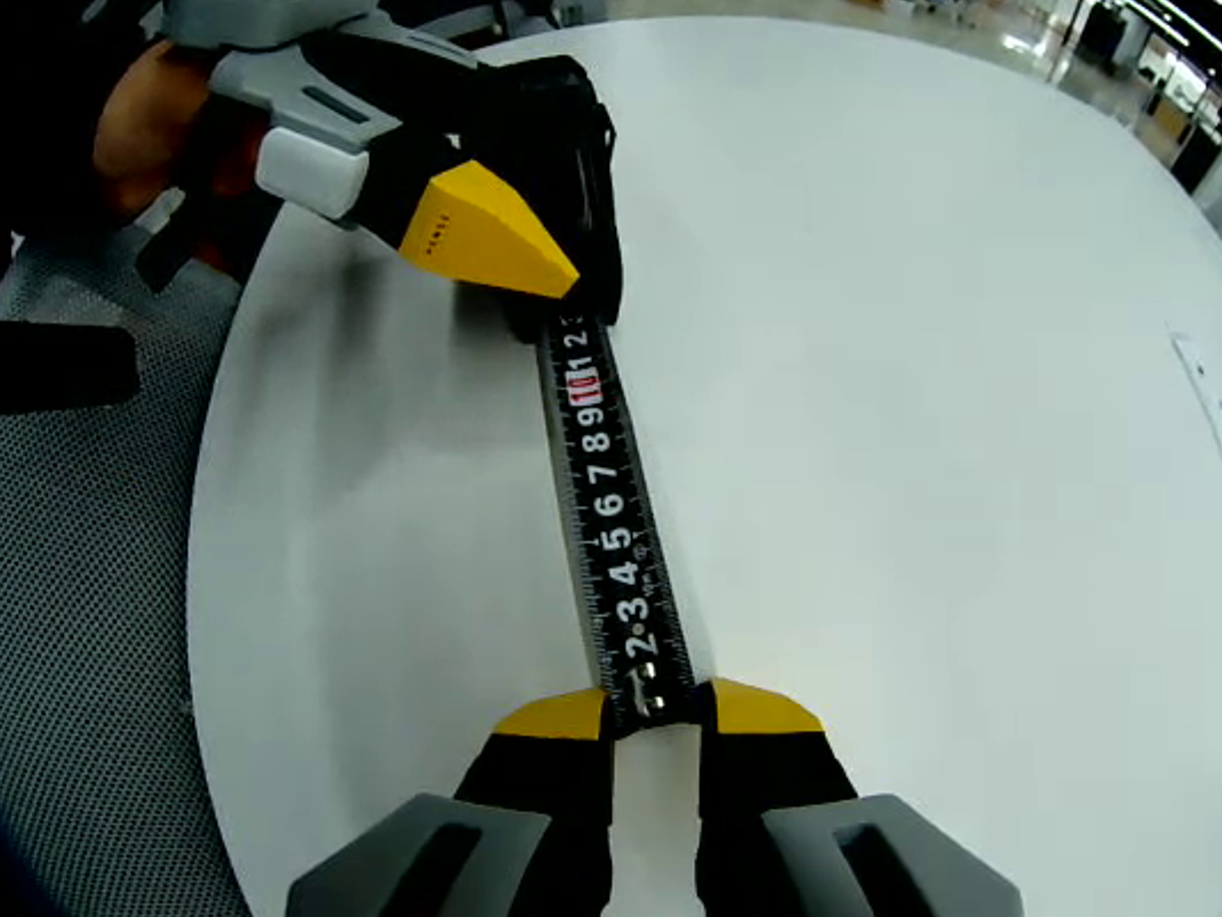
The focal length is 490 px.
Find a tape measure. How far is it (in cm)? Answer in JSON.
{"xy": [620, 571], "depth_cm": 11.9}
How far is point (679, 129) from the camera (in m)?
0.23
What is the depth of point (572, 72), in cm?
11.9
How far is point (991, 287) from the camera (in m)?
0.19
